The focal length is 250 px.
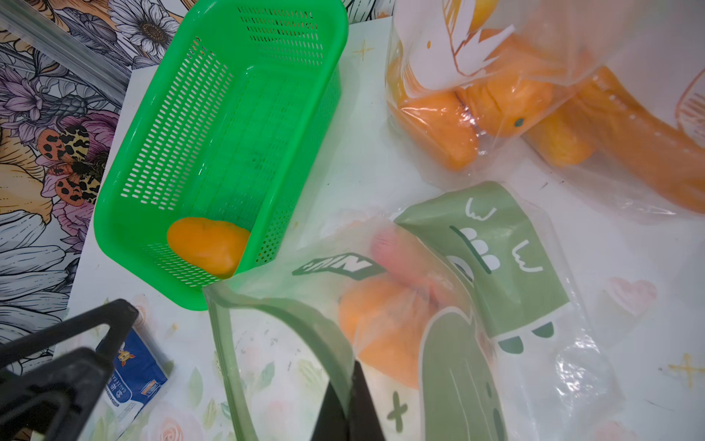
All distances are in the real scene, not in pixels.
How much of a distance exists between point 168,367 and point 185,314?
7.2 centimetres

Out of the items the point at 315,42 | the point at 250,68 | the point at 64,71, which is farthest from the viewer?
the point at 64,71

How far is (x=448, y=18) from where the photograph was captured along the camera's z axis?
0.14m

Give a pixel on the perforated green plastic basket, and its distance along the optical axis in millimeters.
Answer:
(126, 183), 332 millimeters

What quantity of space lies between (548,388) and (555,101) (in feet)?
0.78

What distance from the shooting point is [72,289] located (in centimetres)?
44.0

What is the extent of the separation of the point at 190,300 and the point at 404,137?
0.31 m

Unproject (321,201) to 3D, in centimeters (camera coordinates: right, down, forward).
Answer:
(-3.4, -3.7, 33.9)

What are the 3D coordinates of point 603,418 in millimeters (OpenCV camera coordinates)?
(231, 156, 220)

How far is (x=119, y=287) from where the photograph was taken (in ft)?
1.34

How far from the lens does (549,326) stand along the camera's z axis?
231 mm

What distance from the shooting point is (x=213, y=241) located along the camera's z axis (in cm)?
29.3

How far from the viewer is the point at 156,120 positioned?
0.34m

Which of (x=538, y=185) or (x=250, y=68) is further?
(x=250, y=68)

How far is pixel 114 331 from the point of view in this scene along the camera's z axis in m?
0.15

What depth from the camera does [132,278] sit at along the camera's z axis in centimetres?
40.4

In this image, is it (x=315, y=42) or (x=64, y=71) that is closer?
(x=315, y=42)

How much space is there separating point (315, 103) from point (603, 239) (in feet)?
1.06
